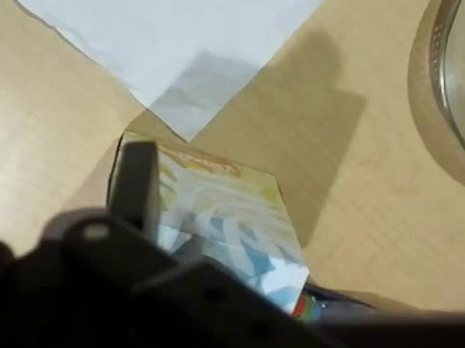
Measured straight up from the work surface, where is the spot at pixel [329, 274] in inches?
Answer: About 0.0in
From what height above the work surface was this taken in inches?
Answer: About 17.7in
